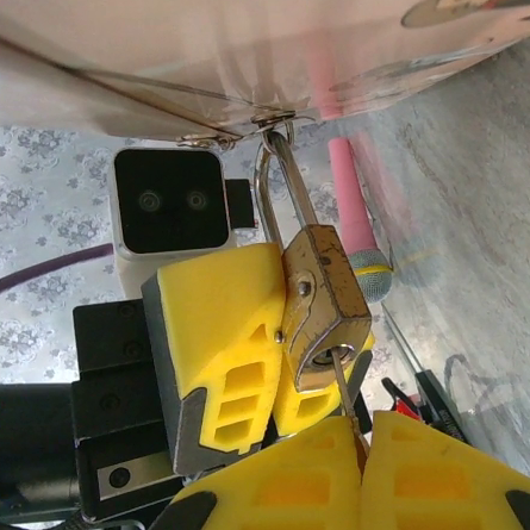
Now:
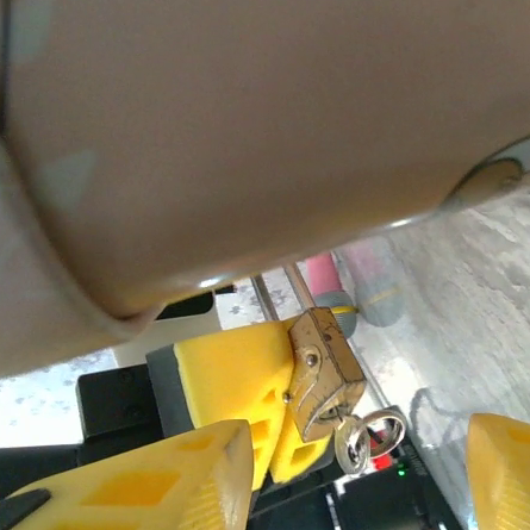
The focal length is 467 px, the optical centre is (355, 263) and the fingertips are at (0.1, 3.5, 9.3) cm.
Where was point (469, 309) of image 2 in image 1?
out of view
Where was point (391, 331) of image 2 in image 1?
[432, 289]
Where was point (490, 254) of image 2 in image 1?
out of view
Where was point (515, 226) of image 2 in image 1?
out of view
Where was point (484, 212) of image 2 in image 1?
out of view
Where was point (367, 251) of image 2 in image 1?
[410, 202]
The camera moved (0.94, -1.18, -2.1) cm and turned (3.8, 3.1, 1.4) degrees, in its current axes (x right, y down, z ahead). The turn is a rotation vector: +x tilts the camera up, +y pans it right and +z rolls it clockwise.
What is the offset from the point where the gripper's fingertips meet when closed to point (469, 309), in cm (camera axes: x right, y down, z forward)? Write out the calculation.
Same point in image 1: out of view, so can't triangulate
Estimated depth ~ 16.0 cm
Right of the camera = (x - centre x) * depth / focal length = (469 - 355) * 16.0 / 467 = 3.9 cm
Down from the camera = (y - centre y) * depth / focal length = (309 - 263) * 16.0 / 467 = 1.6 cm
Offset = (right, down, depth) - fingertips = (3.9, 1.6, 16.0) - (0.1, 3.5, 9.3) = (3.8, -1.9, 6.7) cm
Between the fingers? no
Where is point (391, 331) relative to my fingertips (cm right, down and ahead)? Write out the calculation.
Same point in image 1: (432, 289)
Lens distortion: small
Corrected for the turn = (432, 289) rotated by (-3.8, -3.1, -1.4) degrees = (408, 318)
Disparity in x = 408 - 391 = 17 px
Pixels from centre = 408 - 355 = 53 px
Depth = (focal length * move right - pixels from centre * move ahead) / disparity = (467 * 0.94 - 53 * (-2.1)) / 17 = (438.98 - (-111.3)) / 17 = 550.28 / 17 = 32.4 cm
Right of the camera = (x - centre x) * depth / focal length = (391 - 355) * 32.4 / 467 = 2.5 cm
Down from the camera = (y - centre y) * depth / focal length = (331 - 263) * 32.4 / 467 = 4.7 cm
Offset = (right, down, depth) - fingertips = (2.5, 4.7, 32.4) - (0.1, 3.5, 9.3) = (2.4, 1.2, 23.1) cm
Between the fingers? no
